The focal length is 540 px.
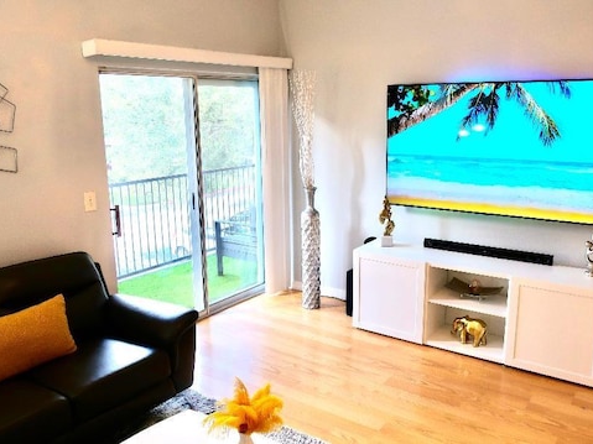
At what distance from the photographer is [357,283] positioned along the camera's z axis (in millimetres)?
3884

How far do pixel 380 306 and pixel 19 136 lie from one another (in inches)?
98.0

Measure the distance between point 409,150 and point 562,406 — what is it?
1.91 meters

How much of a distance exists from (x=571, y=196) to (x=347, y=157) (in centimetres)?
169

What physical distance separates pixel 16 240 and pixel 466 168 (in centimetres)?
280

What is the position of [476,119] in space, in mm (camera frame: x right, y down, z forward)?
(1178, -674, 3514)

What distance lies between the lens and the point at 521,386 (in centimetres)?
312

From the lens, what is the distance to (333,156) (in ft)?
14.4

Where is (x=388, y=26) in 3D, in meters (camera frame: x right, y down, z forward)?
(0.67, -1.43, 3.93)

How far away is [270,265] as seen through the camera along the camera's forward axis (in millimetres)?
4633

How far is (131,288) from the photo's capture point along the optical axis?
494 cm

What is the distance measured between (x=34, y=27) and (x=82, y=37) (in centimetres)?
28

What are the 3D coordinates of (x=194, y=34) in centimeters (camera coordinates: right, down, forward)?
(-72, -133, 385)

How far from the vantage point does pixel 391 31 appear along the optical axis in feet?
12.9

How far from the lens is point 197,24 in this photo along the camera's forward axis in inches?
152

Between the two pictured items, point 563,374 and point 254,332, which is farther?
point 254,332

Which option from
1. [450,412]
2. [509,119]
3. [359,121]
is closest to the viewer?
[450,412]

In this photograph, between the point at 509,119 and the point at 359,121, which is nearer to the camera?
the point at 509,119

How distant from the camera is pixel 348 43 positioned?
13.6 ft

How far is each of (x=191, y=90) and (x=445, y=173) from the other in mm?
1887

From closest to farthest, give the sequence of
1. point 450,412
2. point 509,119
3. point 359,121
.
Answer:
point 450,412, point 509,119, point 359,121

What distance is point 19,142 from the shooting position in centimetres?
299

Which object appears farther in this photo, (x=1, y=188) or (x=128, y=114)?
(x=128, y=114)
